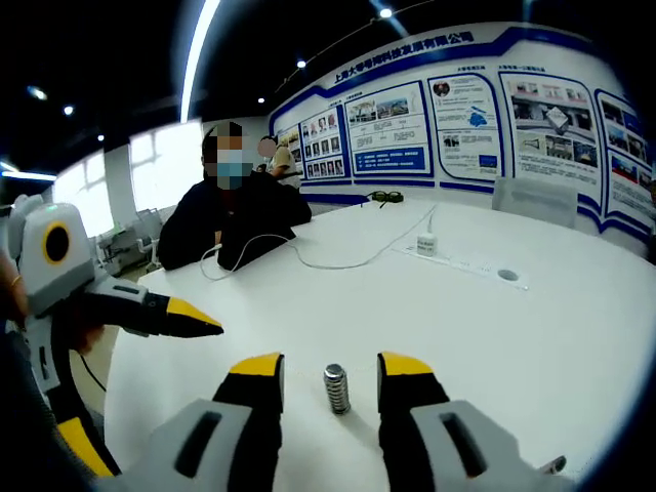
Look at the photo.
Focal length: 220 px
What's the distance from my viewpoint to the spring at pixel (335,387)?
12.5 cm
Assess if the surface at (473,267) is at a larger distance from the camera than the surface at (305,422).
yes
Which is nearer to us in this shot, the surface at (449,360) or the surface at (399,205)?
the surface at (449,360)
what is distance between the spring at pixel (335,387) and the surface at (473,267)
32.8 cm
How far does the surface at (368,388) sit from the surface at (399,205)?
82.6 cm
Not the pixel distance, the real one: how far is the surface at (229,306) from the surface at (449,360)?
30.9 cm
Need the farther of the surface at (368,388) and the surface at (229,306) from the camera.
the surface at (229,306)
